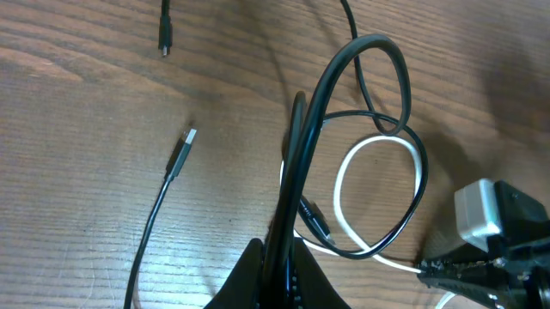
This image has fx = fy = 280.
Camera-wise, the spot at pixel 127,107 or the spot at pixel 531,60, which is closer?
The spot at pixel 127,107 sits closer.
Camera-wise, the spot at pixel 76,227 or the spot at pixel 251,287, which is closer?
The spot at pixel 251,287 sits closer.
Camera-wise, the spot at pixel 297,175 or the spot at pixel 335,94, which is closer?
The spot at pixel 297,175 sits closer.
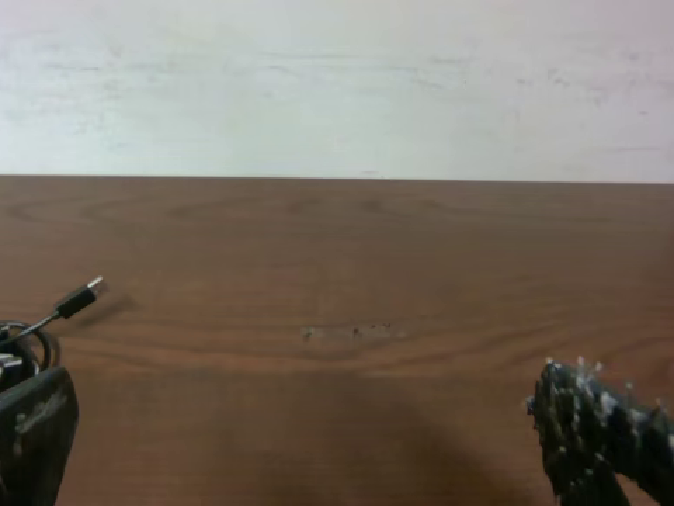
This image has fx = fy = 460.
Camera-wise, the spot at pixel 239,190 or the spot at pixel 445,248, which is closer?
The spot at pixel 445,248 sits closer.
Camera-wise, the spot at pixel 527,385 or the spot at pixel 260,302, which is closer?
The spot at pixel 527,385 sits closer.
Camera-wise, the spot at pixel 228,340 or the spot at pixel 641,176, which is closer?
The spot at pixel 228,340 sits closer.
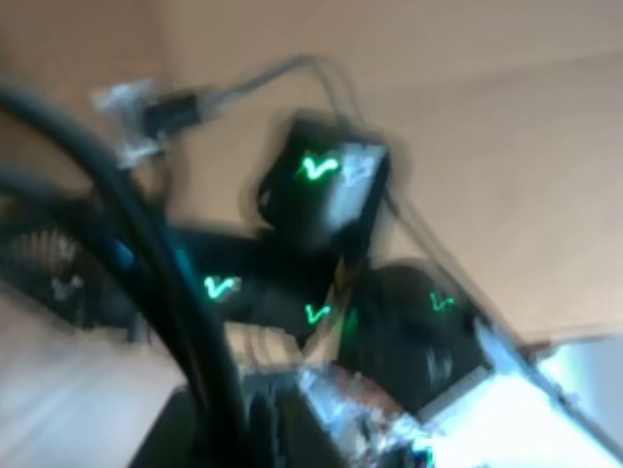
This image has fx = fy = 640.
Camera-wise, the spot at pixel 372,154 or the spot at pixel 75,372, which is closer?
The spot at pixel 372,154 sits closer.
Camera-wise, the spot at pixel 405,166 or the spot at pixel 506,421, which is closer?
The spot at pixel 506,421 sits closer.
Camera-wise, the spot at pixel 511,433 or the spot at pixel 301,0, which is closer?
The spot at pixel 511,433 sits closer.
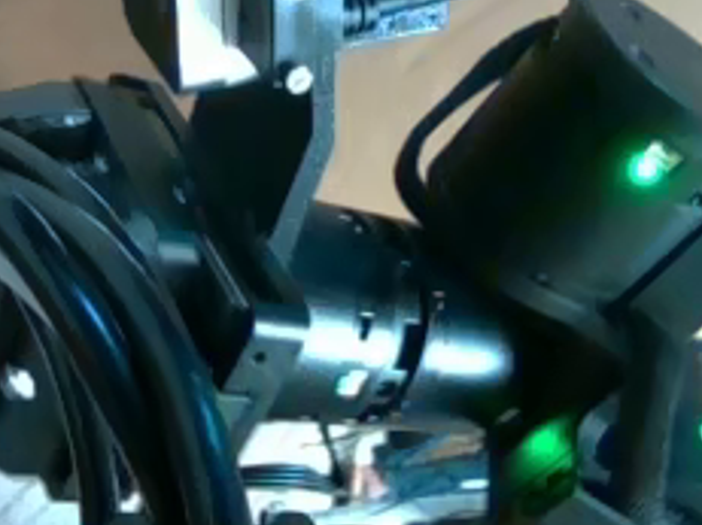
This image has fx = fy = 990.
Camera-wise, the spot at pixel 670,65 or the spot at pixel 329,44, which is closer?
The spot at pixel 329,44 sits closer.
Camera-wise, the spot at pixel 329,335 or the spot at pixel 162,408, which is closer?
The spot at pixel 162,408 sits closer.
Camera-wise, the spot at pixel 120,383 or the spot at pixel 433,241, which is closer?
The spot at pixel 120,383 sits closer.
